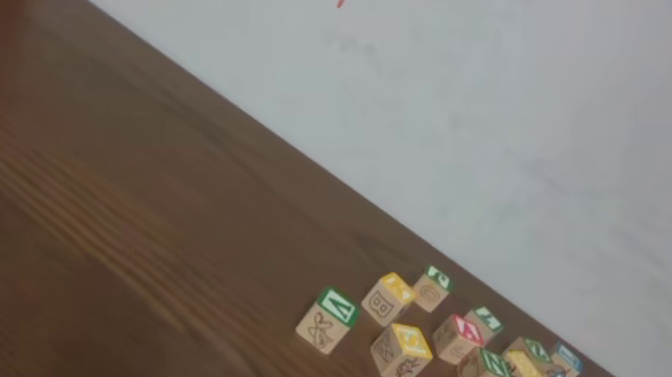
1. What's the pale block at (387, 300)'s width (centimeters)?
3.8
